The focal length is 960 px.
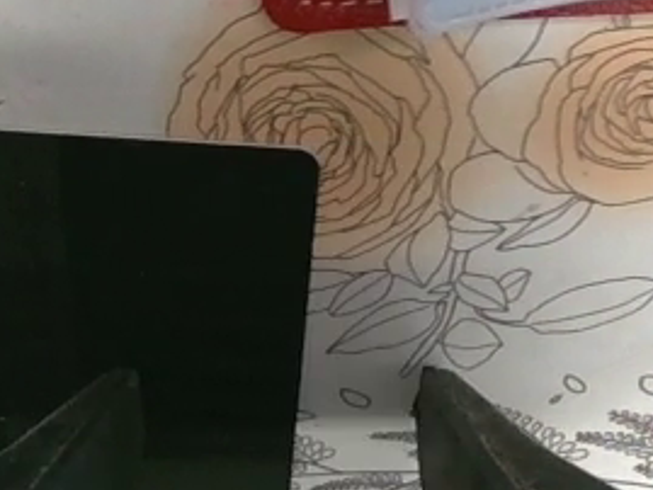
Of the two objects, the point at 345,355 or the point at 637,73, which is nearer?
the point at 637,73

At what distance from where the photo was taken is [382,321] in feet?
0.472

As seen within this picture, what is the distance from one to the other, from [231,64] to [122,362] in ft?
0.173

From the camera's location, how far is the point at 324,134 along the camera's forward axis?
0.127m

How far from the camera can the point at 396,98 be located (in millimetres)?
124

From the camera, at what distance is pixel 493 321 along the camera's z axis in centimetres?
14.4

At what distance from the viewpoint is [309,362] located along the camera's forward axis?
0.486 ft

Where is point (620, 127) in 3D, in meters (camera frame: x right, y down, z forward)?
(0.038, -0.015, 0.127)

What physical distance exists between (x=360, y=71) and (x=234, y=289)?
0.038 metres

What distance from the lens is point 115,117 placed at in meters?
0.125

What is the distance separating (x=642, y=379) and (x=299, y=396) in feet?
0.177

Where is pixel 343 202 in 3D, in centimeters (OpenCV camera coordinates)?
(0.2, -0.6, 13.2)

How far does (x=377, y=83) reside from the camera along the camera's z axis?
0.123m

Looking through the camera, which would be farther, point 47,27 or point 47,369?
point 47,369

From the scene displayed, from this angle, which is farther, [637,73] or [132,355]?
[132,355]

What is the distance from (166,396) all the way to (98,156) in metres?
0.043

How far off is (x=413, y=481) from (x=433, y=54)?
0.253 ft

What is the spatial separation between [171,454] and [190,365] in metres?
0.020

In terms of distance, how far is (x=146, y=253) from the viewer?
0.446 ft

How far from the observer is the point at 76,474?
102 millimetres

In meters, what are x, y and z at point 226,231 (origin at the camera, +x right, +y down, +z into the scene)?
(-0.014, -0.002, 0.134)
